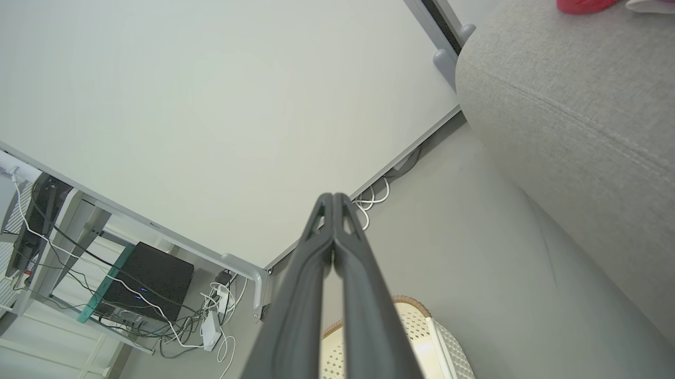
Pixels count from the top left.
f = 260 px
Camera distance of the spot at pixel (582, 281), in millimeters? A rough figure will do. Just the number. 387
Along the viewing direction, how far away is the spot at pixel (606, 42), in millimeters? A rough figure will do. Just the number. 188
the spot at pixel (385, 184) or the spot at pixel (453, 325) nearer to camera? spot at pixel (453, 325)
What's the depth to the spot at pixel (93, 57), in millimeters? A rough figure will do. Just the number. 561
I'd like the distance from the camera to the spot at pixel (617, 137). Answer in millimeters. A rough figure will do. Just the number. 167
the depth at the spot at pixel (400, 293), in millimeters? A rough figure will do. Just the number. 617
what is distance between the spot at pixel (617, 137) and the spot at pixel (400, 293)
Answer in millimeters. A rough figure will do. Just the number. 537
